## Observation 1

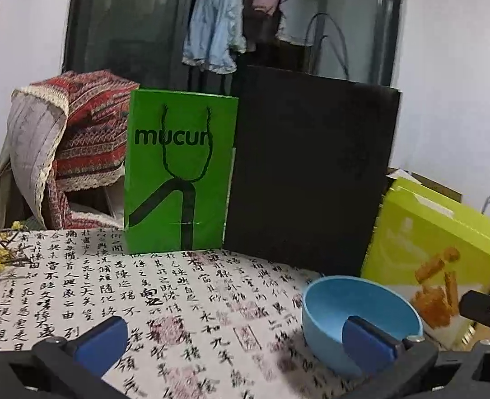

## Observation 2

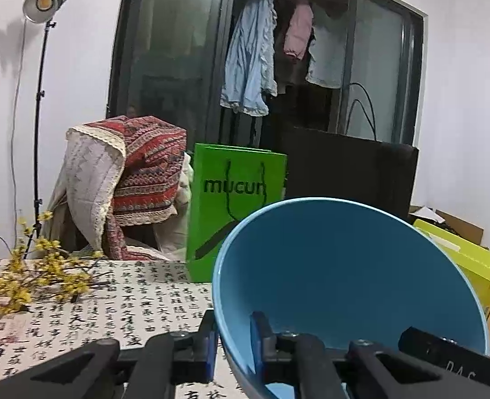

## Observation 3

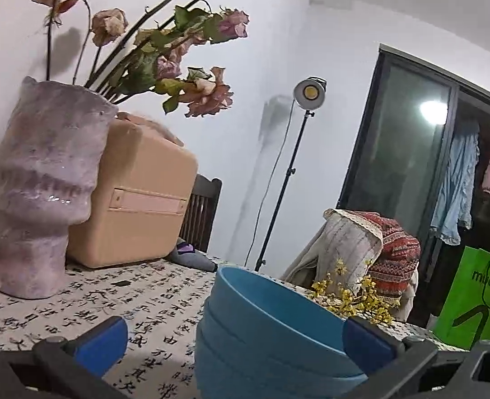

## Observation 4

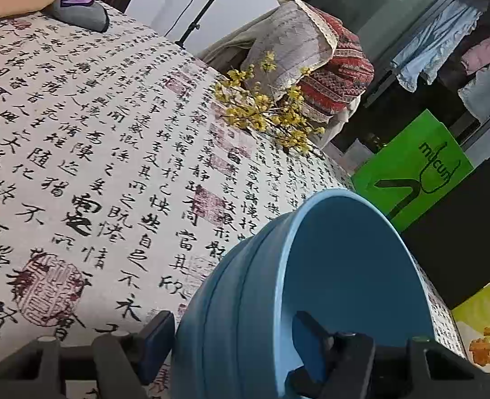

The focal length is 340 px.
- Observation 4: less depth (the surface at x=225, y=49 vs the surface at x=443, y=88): surface at x=225, y=49
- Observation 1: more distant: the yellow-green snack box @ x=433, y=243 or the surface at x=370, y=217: surface at x=370, y=217
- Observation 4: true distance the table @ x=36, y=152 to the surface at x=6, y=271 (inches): 4.8
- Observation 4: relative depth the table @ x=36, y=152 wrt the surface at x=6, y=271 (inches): 3.2
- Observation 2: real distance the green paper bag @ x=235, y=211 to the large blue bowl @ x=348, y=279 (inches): 18.1
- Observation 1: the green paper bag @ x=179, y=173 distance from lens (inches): 21.6
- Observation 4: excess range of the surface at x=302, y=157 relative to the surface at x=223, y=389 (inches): 23.6
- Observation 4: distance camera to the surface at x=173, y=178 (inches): 14.1
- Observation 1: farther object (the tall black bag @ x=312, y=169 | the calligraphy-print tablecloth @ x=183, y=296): tall black bag
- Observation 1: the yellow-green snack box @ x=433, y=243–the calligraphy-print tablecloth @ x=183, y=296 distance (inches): 14.8
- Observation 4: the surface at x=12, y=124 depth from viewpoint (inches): 10.0
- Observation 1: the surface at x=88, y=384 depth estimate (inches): 2.6
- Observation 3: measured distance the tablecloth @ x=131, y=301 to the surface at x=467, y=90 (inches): 110.5
